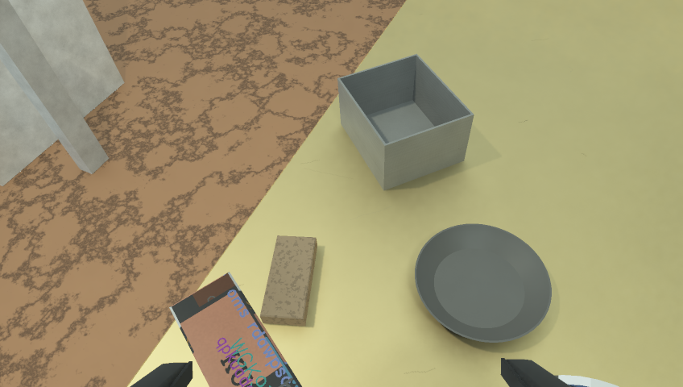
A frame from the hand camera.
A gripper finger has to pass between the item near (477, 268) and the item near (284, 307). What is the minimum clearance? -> 3 inches
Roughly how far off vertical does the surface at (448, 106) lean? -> 0 degrees
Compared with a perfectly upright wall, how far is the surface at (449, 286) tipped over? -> 90 degrees
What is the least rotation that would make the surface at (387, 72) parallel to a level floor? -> 90 degrees
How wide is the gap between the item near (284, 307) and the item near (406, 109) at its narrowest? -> 3 inches
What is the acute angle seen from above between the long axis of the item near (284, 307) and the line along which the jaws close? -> 84 degrees
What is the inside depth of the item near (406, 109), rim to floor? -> 2 inches
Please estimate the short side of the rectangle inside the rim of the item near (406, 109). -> 3 inches
